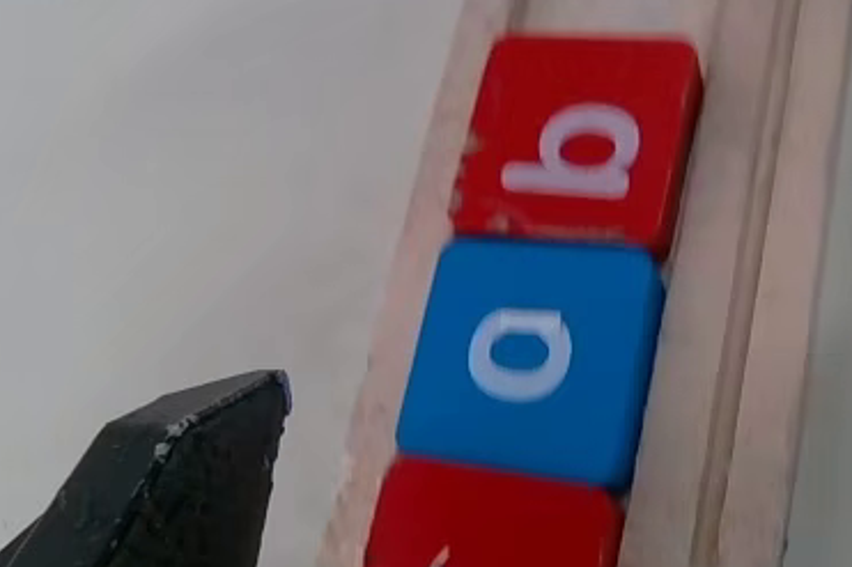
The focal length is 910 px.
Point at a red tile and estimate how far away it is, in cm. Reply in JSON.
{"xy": [584, 118], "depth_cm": 12.4}
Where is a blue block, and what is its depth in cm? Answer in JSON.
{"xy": [531, 363], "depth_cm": 11.5}
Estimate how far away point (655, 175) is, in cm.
11.8
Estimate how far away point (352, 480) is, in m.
0.123
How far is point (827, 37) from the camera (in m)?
0.126
